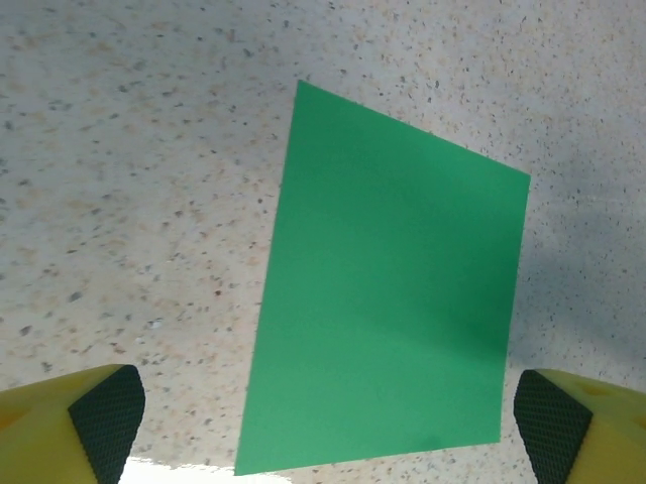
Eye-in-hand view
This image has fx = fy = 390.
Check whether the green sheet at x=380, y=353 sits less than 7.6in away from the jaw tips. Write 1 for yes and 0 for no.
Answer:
1
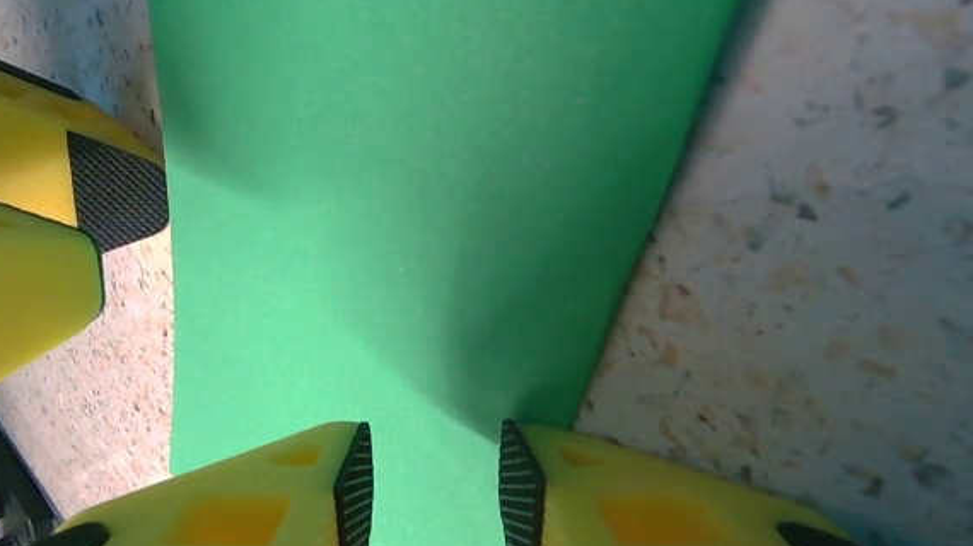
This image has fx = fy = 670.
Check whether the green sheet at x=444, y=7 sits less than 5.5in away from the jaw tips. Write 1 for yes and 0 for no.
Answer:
1
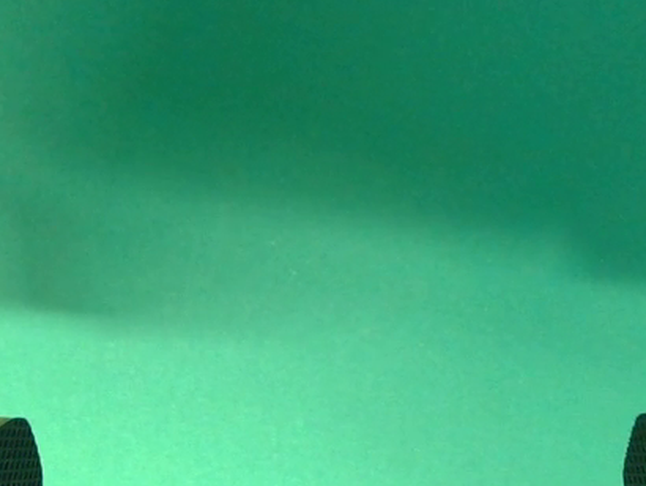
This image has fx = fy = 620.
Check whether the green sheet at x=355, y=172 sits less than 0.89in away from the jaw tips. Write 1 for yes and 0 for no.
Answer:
0
